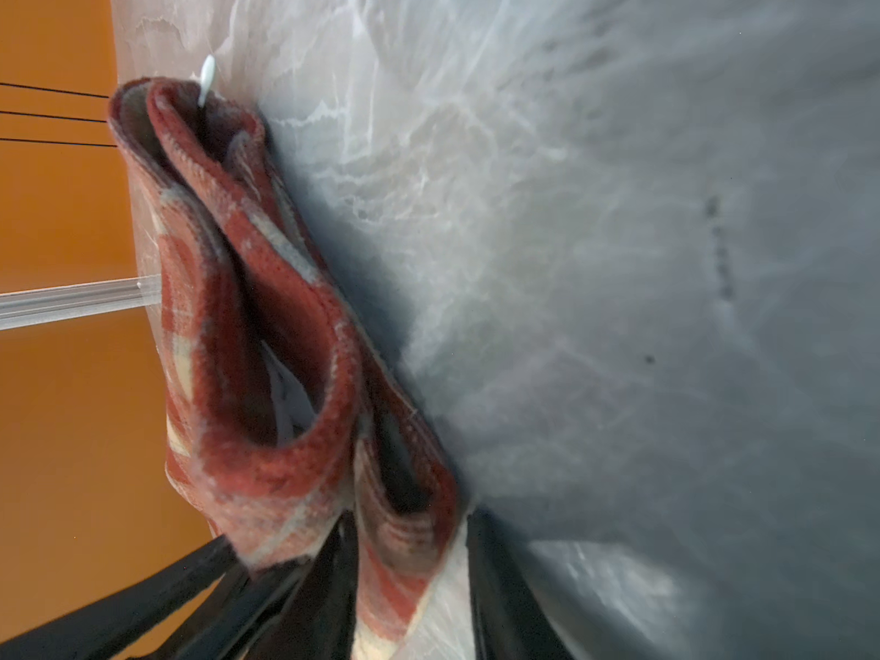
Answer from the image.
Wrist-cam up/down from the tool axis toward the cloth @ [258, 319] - Up
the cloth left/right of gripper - Left
